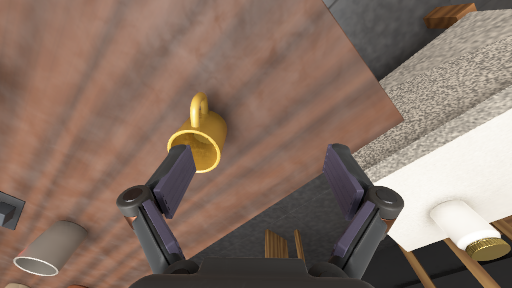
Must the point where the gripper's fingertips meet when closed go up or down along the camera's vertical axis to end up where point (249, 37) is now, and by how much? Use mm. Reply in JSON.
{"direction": "up", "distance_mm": 147}

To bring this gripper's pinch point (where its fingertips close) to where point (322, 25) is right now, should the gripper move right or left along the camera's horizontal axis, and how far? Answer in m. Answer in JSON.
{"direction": "right", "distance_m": 0.081}

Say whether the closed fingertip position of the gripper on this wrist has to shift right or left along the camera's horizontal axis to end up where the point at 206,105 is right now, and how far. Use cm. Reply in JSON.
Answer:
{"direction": "left", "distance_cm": 7.3}

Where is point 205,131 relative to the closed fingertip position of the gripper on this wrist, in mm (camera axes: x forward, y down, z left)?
(98, -26, 66)

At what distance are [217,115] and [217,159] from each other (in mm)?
76

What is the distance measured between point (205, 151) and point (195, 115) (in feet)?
0.294

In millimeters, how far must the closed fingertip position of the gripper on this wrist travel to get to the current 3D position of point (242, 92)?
166

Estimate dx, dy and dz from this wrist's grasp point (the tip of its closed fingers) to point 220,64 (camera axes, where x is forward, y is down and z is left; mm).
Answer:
(119, -120, 51)

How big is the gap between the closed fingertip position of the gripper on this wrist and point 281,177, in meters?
0.240

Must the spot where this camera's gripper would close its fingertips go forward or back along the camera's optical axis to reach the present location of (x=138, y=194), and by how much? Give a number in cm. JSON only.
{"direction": "back", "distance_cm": 4.6}

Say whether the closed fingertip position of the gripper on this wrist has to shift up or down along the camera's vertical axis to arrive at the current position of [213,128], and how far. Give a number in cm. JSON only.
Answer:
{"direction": "up", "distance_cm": 3.1}

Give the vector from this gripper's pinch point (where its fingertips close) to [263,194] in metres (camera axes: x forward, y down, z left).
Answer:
(0.256, 0.098, -0.014)

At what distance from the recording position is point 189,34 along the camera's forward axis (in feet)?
0.778

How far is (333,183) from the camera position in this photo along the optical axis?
119 mm

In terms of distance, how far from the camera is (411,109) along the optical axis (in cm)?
63.6

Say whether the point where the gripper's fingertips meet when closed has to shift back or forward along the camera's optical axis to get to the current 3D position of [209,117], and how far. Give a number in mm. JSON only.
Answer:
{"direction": "forward", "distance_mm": 132}

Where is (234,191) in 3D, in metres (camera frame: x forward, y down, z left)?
(0.389, 0.101, 0.046)

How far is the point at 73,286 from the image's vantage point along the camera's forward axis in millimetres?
662

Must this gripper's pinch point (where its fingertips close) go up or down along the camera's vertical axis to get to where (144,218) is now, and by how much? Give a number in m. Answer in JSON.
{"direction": "down", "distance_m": 0.023}

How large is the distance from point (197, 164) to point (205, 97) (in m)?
0.098
